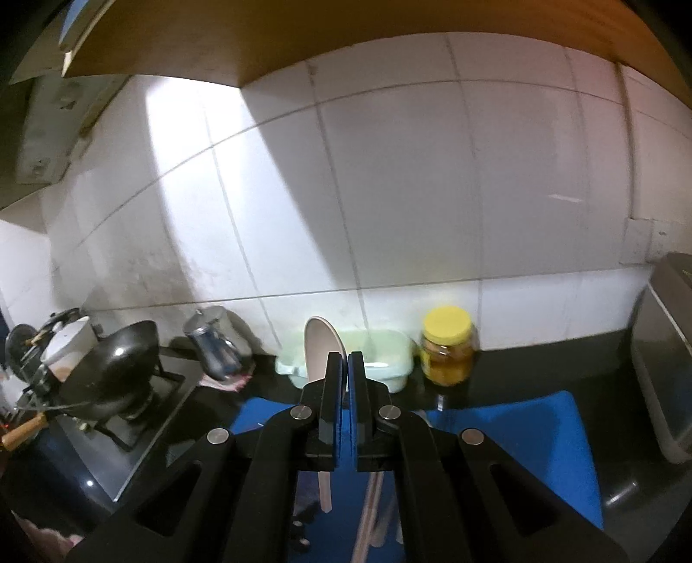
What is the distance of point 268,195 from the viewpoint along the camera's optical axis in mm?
397

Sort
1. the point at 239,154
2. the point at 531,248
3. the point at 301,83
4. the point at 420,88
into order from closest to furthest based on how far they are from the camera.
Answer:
the point at 420,88, the point at 301,83, the point at 531,248, the point at 239,154

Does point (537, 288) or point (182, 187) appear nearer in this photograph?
point (537, 288)

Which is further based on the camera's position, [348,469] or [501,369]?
[501,369]

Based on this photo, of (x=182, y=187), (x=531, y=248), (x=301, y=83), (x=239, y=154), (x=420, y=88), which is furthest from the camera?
(x=182, y=187)

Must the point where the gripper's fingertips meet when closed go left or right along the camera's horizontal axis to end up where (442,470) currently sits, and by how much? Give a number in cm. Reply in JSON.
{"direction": "right", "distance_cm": 2.3}

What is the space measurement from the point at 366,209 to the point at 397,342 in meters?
0.216

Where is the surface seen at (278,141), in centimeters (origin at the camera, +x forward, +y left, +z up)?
(34.9, 10.4, 22.5)

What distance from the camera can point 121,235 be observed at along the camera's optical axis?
0.529 m

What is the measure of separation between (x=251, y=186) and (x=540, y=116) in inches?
18.12

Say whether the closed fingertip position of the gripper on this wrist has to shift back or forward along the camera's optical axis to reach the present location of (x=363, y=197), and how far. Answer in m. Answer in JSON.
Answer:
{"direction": "forward", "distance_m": 0.237}

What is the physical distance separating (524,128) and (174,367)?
2.891 ft

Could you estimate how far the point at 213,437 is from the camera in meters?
0.063

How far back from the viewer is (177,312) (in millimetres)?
602

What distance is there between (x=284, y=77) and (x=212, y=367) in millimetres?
534

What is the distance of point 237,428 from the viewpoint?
398 millimetres

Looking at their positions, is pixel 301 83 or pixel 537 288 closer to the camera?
pixel 301 83

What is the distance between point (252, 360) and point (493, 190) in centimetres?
55.1

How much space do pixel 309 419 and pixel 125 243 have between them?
77.5 cm

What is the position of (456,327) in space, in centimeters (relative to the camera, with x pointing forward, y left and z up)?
(35.9, -15.8, -5.4)

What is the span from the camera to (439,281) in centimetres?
40.1

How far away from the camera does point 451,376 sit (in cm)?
38.1

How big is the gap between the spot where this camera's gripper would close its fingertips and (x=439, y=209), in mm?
296

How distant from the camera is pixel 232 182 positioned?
0.397 metres

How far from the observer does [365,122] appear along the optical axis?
0.312 m

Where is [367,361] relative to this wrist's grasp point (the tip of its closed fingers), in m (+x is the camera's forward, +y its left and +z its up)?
(0.274, -0.031, -0.074)

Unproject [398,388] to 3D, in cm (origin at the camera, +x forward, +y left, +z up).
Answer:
(41.2, -8.5, -16.1)
